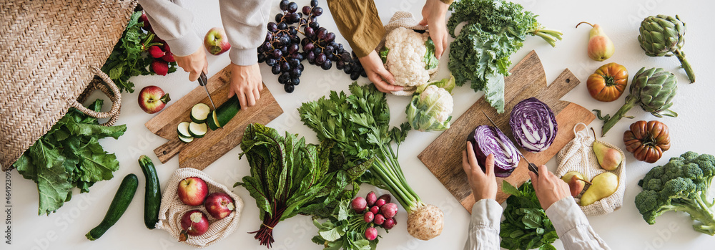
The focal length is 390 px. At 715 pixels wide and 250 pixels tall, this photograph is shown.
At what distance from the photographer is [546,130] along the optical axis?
2.15 meters

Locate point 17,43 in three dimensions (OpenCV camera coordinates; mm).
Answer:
(-1636, -392, 1856)

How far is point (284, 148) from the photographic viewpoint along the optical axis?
6.93 feet

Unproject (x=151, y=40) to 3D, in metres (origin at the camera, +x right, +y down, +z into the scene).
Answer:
(-1.16, -0.48, 2.19)

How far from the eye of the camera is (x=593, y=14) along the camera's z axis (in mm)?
2336

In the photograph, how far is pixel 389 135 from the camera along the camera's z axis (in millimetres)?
2215

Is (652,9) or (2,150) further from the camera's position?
(652,9)

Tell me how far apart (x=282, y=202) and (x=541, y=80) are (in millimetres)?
1664

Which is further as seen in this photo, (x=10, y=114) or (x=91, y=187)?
(x=91, y=187)

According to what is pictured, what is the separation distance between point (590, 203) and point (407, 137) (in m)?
1.10

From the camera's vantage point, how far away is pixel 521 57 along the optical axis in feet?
7.56

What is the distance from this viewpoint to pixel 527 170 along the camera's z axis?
227 centimetres

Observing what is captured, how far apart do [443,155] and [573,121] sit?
794 millimetres

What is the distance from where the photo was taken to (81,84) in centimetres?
203

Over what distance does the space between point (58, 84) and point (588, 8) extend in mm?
2979

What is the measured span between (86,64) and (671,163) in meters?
3.24

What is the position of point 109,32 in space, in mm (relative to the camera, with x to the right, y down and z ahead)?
(-1296, -482, 2018)

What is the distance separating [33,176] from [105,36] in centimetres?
90

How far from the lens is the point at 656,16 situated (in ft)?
7.39

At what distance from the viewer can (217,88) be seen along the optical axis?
2.27m
